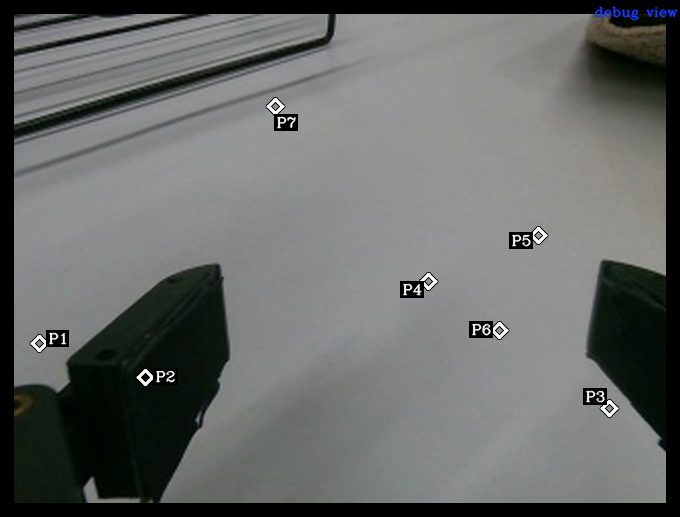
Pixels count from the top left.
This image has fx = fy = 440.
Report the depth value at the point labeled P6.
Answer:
6.0 inches
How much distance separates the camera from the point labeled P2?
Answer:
2.6 inches
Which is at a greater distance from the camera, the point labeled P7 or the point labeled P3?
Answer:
the point labeled P7
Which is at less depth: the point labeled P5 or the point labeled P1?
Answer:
the point labeled P1
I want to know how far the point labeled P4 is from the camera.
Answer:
6.4 inches
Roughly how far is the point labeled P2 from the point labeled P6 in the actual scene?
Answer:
4.8 inches
